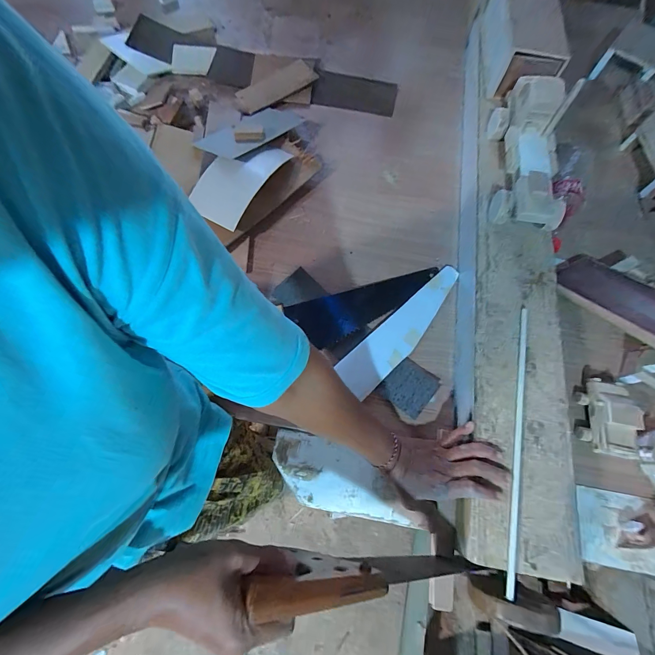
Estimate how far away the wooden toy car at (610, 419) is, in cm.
44.5
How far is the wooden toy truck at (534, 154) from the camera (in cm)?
49.4
